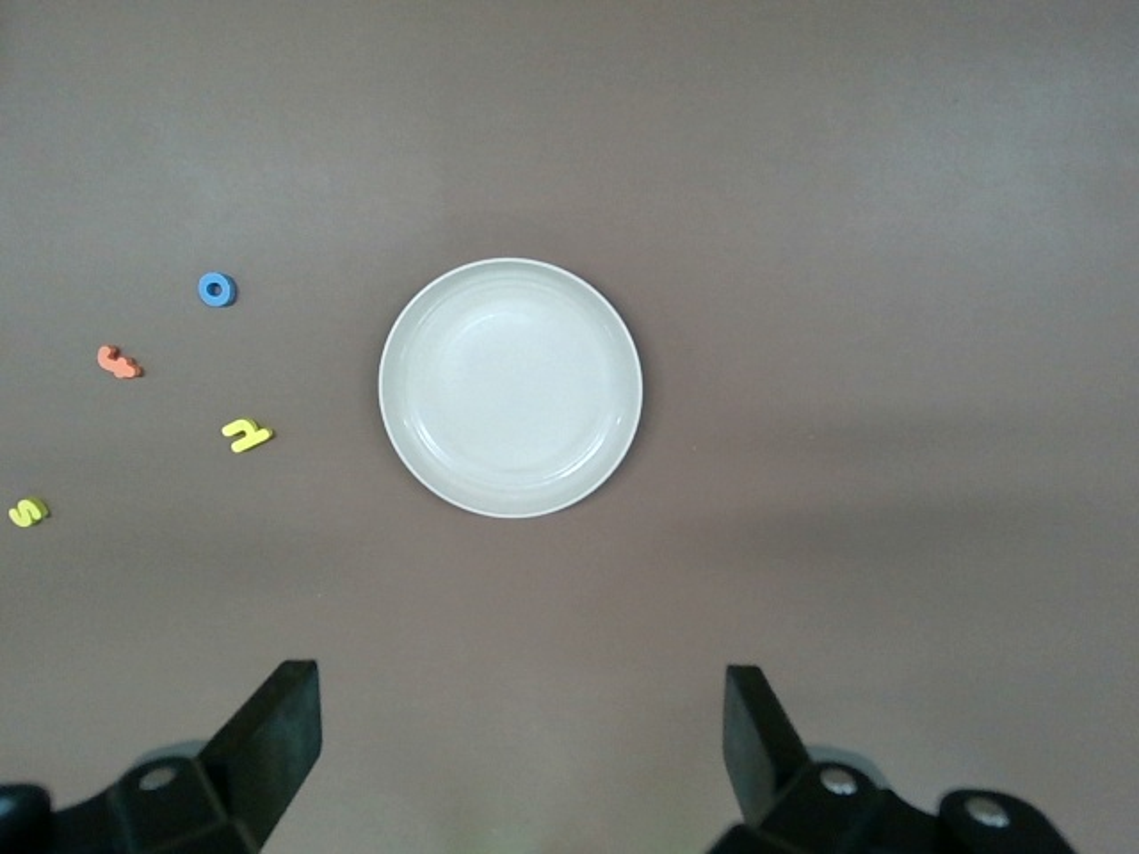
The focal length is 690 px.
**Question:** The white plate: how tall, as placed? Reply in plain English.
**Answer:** The white plate rises 0.8 inches from the table.

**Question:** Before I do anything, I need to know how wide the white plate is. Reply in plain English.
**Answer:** The white plate is approximately 7.8 inches in width.

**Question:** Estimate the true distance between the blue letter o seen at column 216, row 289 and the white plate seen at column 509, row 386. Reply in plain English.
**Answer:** The estimated distance from the white plate seen at column 509, row 386 to the blue letter o seen at column 216, row 289 is 9.4 inches.

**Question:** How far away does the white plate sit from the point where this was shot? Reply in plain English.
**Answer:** The white plate is at a depth of 21.2 inches.

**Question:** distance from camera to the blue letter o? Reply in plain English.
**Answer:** The distance from the camera to the blue letter o is 20.8 inches.

